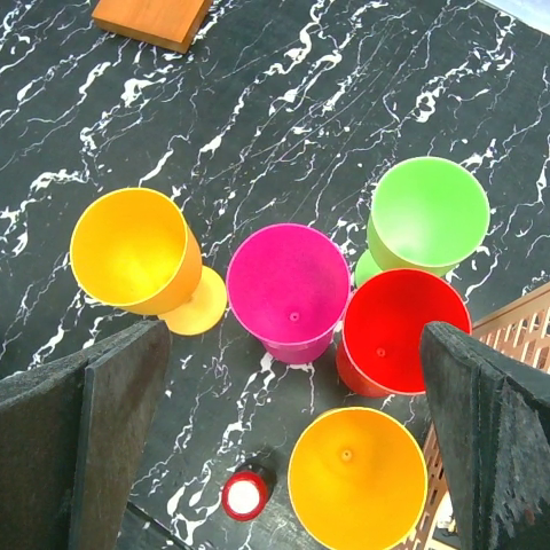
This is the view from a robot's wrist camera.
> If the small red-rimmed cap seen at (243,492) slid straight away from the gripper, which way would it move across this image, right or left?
left
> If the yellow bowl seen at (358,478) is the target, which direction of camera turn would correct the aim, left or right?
right
